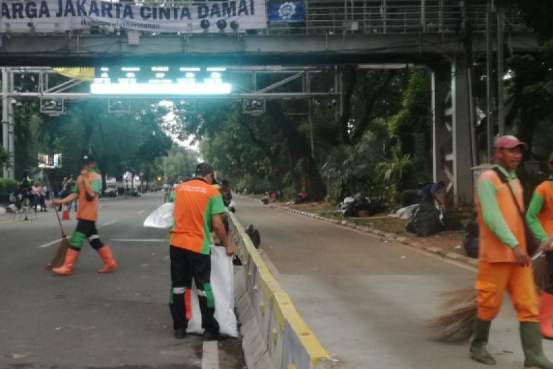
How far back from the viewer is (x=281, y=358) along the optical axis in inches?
188

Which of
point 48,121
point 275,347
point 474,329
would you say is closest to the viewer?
point 275,347

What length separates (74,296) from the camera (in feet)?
32.3

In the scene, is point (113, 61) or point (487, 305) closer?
point (487, 305)

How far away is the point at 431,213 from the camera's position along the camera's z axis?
1875 cm

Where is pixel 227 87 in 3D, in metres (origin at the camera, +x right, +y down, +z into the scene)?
(-1.95, -3.85, 30.89)

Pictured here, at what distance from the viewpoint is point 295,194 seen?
49063 mm

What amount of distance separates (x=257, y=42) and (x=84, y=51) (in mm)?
4550

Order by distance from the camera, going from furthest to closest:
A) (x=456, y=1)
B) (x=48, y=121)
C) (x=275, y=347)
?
1. (x=48, y=121)
2. (x=456, y=1)
3. (x=275, y=347)

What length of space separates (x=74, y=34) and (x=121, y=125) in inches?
1972

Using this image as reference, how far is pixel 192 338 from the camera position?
750cm

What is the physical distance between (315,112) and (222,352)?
114 feet

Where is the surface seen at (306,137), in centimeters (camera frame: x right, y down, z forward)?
(174, -268, 4496)

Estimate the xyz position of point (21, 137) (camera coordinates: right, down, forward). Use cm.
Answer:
(-1938, -354, 5854)

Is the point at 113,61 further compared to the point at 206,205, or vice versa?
the point at 113,61

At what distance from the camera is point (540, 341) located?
5.94 metres

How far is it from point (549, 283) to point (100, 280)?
21.3ft

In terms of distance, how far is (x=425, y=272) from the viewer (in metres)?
12.7

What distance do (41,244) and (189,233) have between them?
412 inches

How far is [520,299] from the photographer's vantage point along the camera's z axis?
5.82m

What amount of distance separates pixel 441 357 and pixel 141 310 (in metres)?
3.73

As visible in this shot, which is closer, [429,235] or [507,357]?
[507,357]

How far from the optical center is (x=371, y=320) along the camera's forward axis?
27.3ft
